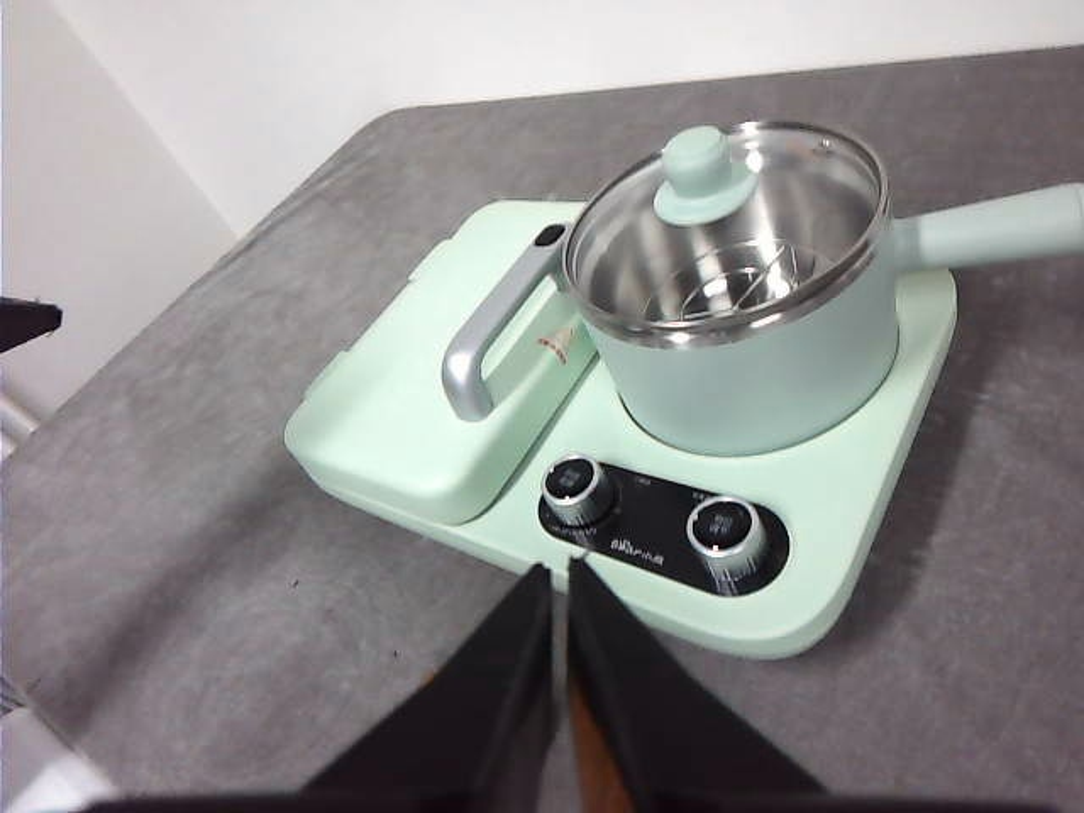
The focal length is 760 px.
From end to end, how long is the lid at <739, 227>?
A) 158mm
B) 280mm
C) 495mm
D) 89mm
A
Can the hand, opened 200mm, get around the lid at <739, 227>?
A) No
B) Yes
B
Give me the depth of the side handle at <461, 373>.
A) 3135mm
B) 414mm
C) 812mm
D) 1596mm
B
